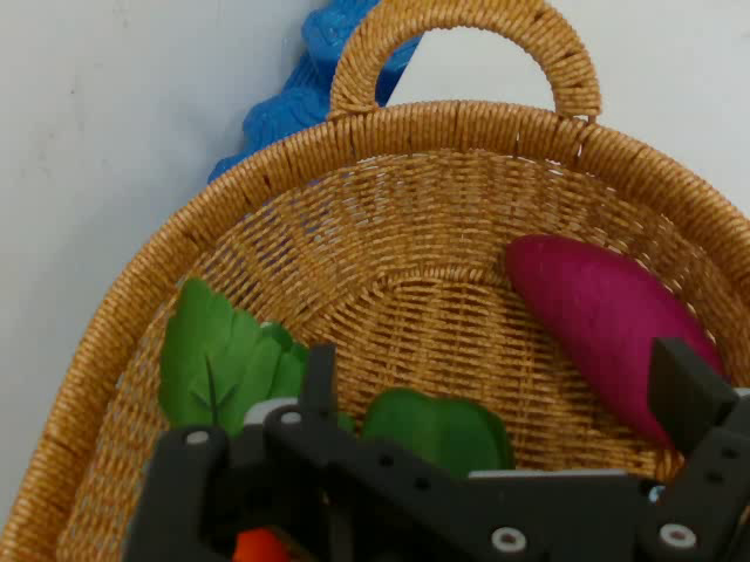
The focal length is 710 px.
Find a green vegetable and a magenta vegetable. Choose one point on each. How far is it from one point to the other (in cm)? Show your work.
Green vegetable: pixel (440, 427), depth ≈ 24.0 cm
Magenta vegetable: pixel (611, 319), depth ≈ 26.2 cm
Offset in the image plane ≈ 7.4 cm
Depth offset = 26.2 - 24.0 = 2.2 cm
Distance = √(offset in the image plane² + depth offset²) = √(7.4² + 2.2²) = 7.7 cm
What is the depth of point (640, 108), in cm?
36.8
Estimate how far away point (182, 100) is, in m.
0.497
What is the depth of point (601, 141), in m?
0.279
